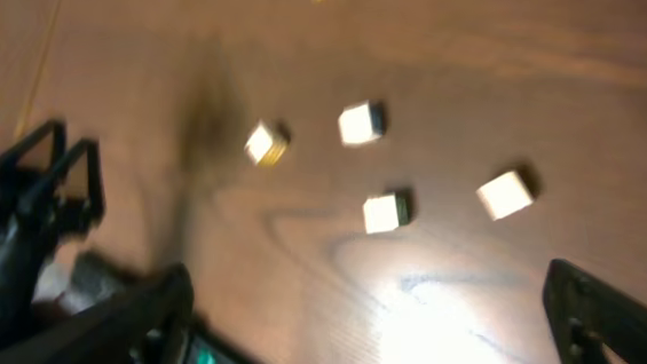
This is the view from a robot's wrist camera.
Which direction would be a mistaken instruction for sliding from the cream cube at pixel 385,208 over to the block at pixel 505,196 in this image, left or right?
Left.
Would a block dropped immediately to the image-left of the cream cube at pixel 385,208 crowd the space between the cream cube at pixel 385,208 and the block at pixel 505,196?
No.
